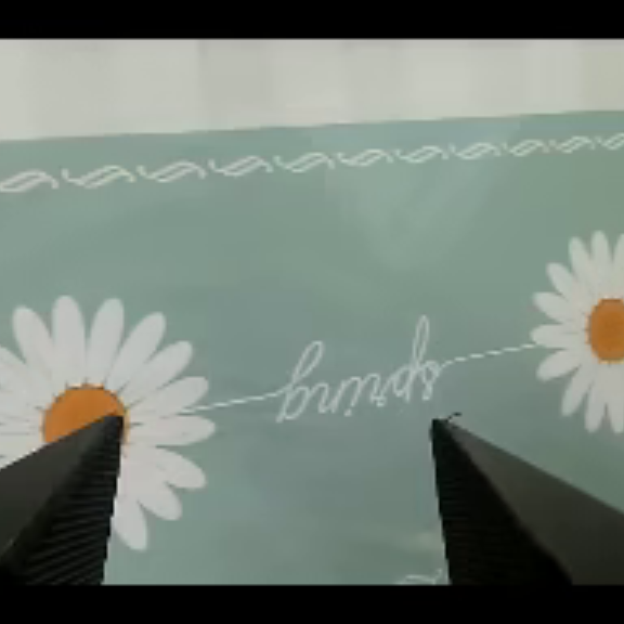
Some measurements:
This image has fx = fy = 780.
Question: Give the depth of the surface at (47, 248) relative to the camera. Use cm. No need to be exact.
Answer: About 34 cm.

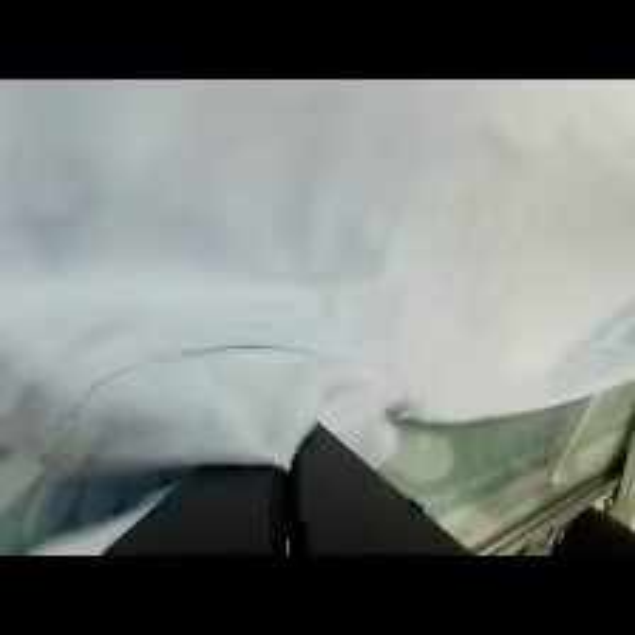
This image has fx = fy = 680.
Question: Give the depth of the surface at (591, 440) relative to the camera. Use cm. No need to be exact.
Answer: About 62 cm.

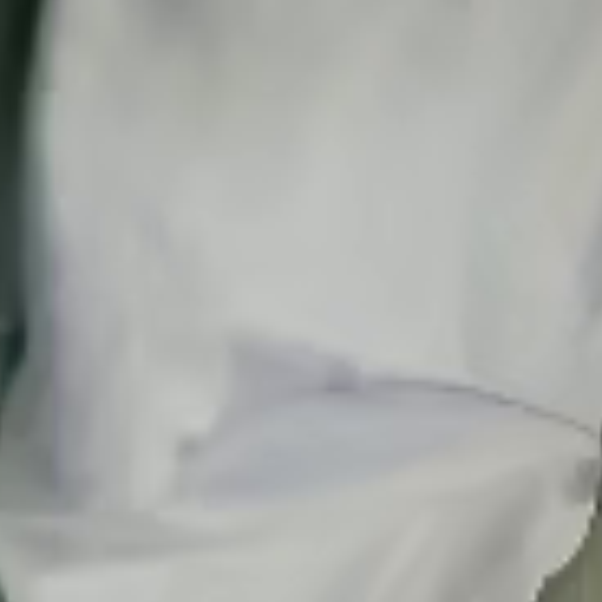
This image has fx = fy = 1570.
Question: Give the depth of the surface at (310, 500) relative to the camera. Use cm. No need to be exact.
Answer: About 29 cm.

